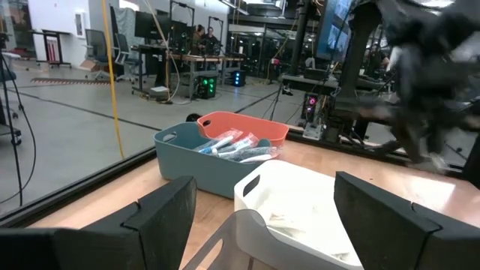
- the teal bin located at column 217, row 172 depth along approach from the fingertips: 25.2 centimetres.
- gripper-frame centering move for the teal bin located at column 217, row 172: 5.0 centimetres left, 13.1 centimetres down.
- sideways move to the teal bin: 5.0 centimetres left.
